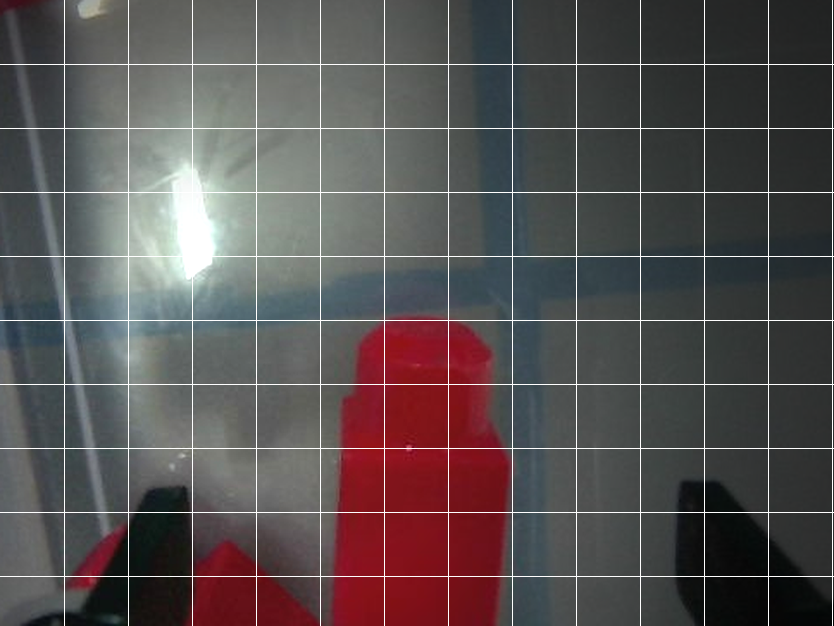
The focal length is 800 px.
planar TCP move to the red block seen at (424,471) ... 0.1 inches left, 0.5 inches up
